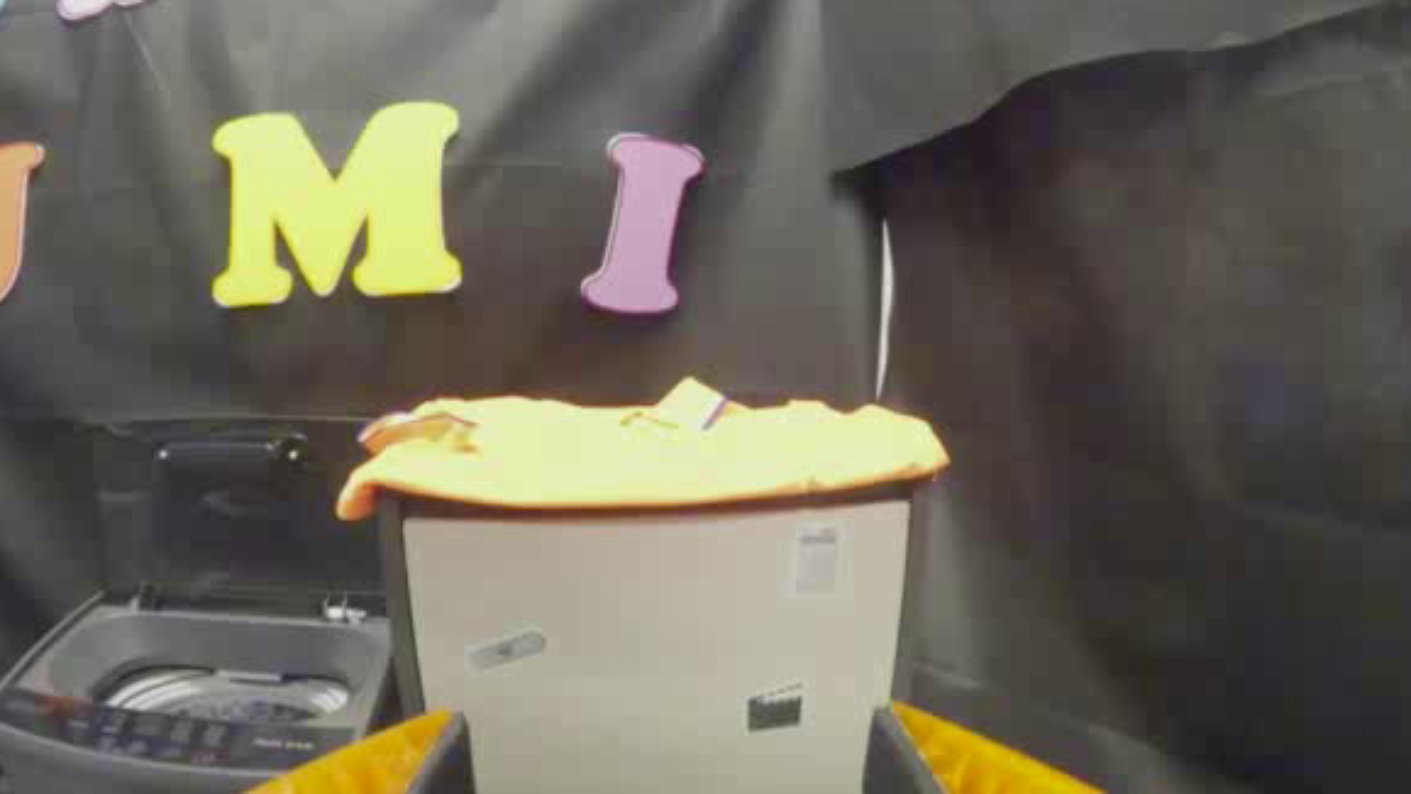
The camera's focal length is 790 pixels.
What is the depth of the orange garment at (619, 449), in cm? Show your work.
True size ≈ 39.4 cm
Edge pixels: (354, 467), (932, 428)
Apparent size = sqrt((932 - 354)^2 + (467 - 428)^2) = 579 px
Distance from the camera = focal length * true size / apparent size = 790 * 39.4 / 579 = 53.8 cm
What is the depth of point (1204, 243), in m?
0.55
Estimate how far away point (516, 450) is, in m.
0.55
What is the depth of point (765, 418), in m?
0.67
